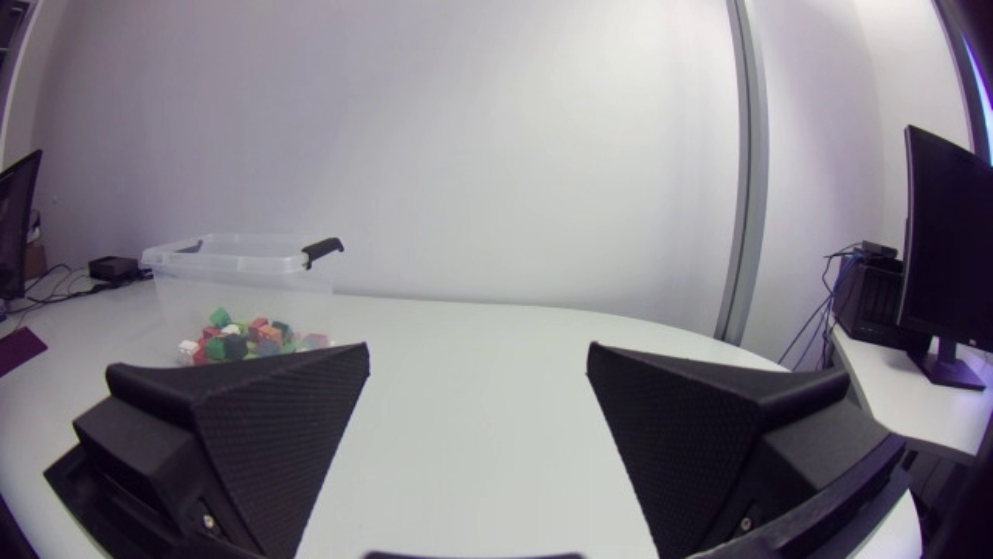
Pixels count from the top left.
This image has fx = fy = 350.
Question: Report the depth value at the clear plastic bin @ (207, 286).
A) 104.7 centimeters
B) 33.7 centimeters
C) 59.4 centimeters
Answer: B

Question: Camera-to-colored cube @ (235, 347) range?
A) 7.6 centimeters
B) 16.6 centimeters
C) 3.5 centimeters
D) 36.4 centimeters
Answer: D

